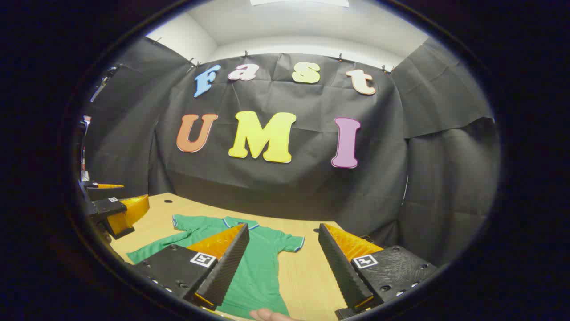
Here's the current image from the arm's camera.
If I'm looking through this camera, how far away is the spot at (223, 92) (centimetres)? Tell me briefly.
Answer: Its depth is about 84.0 centimeters.
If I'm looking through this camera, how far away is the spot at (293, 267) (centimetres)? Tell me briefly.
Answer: Its depth is about 33.4 centimeters.
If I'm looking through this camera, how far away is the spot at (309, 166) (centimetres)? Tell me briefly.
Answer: Its depth is about 73.0 centimeters.
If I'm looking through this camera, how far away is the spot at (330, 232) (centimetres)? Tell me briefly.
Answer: Its depth is about 12.0 centimeters.
